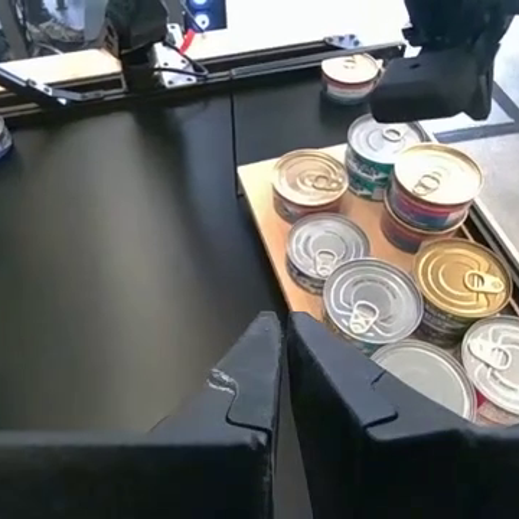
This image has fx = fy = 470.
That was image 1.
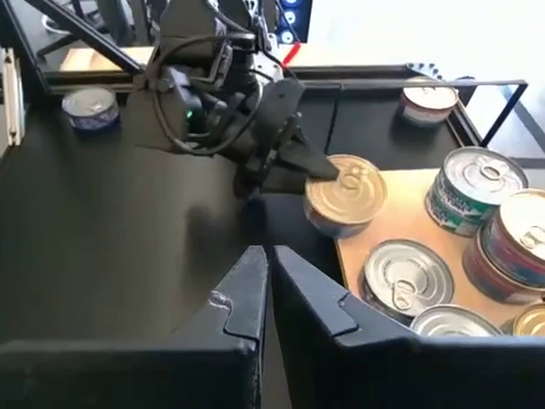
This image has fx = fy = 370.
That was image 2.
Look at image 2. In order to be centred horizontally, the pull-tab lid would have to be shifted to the left.
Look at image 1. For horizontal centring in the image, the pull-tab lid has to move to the left.
